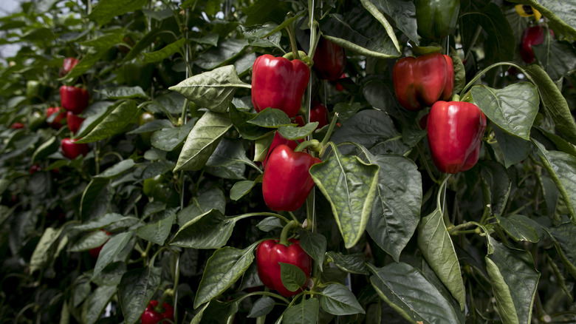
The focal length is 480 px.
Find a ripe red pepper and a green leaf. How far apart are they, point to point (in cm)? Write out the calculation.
Ripe red pepper: at (455, 135), depth ~ 62.4 cm
Green leaf: at (394, 203), depth ~ 60.9 cm
Difference in the image plane ~ 12.1 cm
Depth difference = 62.4 - 60.9 = 1.5 cm
Total distance = sqrt(difference in the image plane**2 + depth difference**2) = sqrt(12.1**2 + 1.5**2) = 12.2 cm
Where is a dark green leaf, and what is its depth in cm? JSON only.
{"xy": [348, 191], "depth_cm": 54.7}
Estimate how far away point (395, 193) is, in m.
0.614
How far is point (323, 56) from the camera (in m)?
0.747
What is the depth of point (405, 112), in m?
0.733
